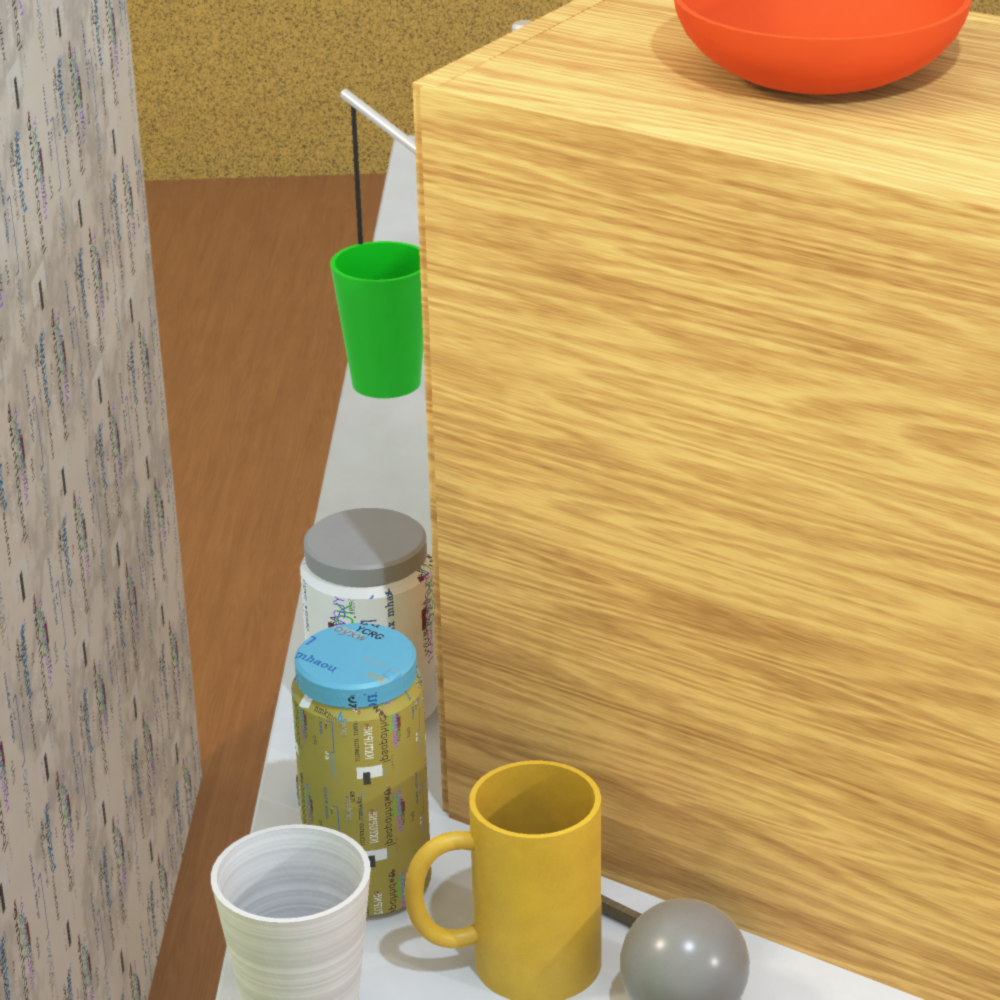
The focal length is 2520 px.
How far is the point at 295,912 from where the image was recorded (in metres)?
1.315

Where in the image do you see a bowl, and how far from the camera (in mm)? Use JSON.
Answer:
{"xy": [822, 55], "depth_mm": 1180}

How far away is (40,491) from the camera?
2.035 metres

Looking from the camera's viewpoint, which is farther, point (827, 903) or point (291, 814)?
point (291, 814)

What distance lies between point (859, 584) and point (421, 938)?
32.7cm

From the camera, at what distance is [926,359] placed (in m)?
1.152

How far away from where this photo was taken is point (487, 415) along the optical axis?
51.90 inches

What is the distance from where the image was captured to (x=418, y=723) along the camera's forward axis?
1.346m

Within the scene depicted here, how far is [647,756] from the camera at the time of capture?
1.357 metres

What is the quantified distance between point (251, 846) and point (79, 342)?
97.6 centimetres

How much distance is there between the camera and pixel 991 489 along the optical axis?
3.812 ft

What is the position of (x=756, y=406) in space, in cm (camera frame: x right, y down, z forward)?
(12.4, -4.5, 121.8)

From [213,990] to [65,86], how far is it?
0.924 meters

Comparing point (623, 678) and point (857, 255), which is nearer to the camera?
point (857, 255)

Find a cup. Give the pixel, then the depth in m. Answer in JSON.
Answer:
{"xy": [381, 316], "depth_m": 1.714}

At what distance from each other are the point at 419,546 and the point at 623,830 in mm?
222

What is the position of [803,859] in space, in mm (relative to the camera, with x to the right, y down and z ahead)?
(159, 189, 1325)

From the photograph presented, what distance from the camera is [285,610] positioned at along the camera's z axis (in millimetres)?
3143

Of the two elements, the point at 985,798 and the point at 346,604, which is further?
the point at 346,604
